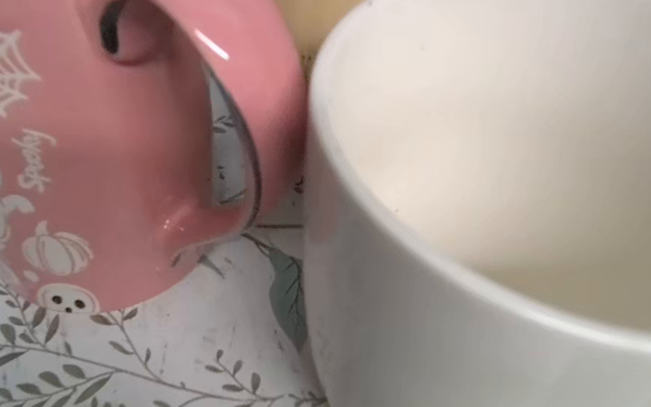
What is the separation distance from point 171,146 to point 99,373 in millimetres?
75

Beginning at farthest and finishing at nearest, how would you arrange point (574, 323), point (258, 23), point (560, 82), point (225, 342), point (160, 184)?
point (225, 342)
point (160, 184)
point (560, 82)
point (258, 23)
point (574, 323)

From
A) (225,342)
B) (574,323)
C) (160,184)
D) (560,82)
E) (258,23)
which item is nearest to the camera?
(574,323)

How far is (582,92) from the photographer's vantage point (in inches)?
4.32

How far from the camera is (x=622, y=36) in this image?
103 mm

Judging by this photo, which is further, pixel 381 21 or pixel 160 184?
pixel 160 184

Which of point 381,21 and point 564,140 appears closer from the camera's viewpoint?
point 381,21

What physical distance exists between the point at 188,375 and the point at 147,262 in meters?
0.04

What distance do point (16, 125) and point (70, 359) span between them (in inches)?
3.28

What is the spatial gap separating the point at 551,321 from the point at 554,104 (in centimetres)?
7.4

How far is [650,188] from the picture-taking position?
0.351 ft

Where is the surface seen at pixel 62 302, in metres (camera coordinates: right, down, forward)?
(-0.085, 0.030, 0.151)

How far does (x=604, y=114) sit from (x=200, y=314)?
4.95 inches

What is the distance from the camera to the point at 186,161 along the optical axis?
141 mm

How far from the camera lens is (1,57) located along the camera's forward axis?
0.09 m

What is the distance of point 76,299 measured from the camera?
0.492 feet

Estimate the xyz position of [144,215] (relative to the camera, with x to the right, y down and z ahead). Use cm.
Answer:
(-5.1, 0.4, 13.7)

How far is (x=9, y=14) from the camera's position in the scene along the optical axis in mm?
88

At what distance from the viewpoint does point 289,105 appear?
0.09 meters

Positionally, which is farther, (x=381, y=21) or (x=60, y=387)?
(x=60, y=387)

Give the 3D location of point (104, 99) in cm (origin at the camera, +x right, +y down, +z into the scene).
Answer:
(-4.9, -2.1, 10.7)

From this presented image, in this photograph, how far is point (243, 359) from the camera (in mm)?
160
